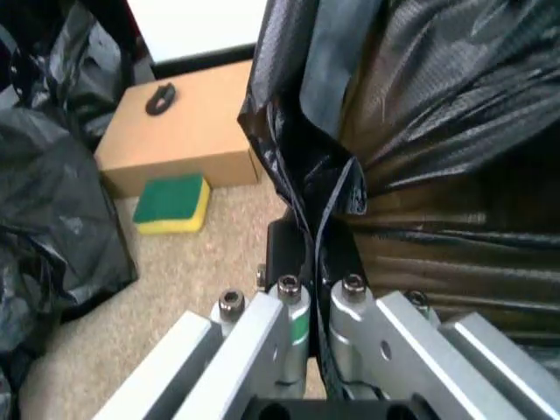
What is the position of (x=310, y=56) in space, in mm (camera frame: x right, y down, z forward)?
(12, -46, 110)

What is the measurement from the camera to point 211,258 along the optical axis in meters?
0.396

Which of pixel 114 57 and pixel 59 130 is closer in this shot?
pixel 59 130

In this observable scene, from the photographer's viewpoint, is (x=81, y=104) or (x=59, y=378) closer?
(x=59, y=378)

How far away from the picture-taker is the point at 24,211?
37.9 centimetres

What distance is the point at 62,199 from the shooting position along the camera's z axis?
16.14 inches

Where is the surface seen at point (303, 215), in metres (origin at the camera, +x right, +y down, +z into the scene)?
(0.010, 0.001, 0.120)

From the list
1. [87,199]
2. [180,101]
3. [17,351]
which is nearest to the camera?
[17,351]

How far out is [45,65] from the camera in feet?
1.654

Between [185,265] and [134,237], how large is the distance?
10.9 cm

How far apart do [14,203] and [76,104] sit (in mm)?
206

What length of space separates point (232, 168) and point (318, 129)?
32.7 centimetres

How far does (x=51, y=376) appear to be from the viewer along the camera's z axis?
350 millimetres

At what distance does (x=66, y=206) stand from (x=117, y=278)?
0.115 metres

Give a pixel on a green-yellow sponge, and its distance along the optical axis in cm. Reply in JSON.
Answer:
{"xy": [172, 201], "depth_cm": 43.3}

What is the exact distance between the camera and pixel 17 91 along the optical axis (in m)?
0.533

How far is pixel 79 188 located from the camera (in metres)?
0.426

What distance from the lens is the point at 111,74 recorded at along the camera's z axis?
569 millimetres
